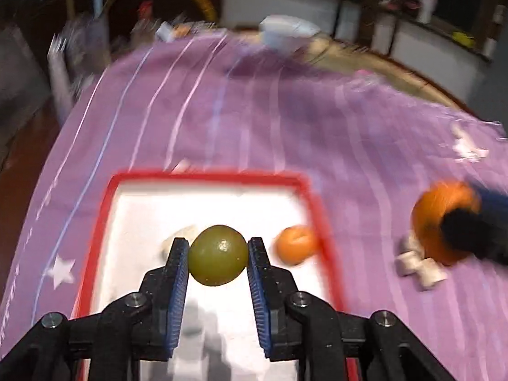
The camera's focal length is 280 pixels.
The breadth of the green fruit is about 24 mm.
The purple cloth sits 380 mm from the camera.
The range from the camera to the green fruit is 105 mm.
